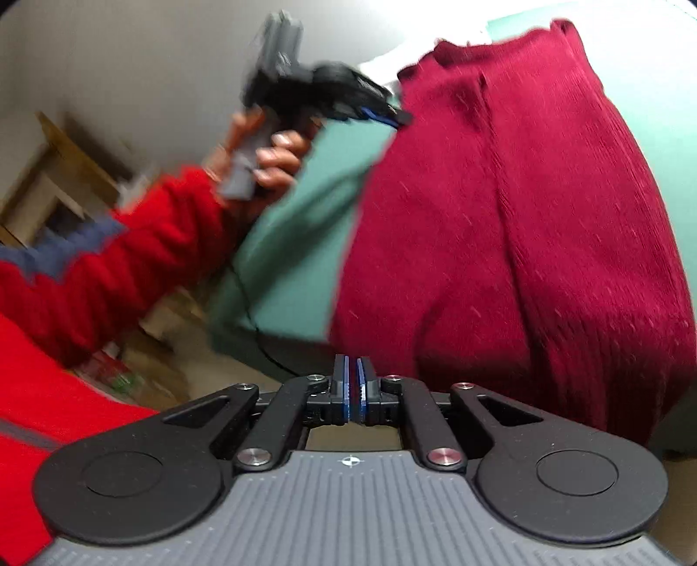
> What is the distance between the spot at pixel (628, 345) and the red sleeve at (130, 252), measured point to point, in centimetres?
38.3
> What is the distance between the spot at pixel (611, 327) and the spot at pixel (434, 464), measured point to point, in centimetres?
12.8
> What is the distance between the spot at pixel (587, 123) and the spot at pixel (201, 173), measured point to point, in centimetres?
35.7
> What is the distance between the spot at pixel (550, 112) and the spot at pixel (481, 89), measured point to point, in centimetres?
9.1
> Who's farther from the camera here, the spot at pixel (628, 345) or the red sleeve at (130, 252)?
red sleeve at (130, 252)
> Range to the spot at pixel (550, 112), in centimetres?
21.9
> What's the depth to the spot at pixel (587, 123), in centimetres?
18.9
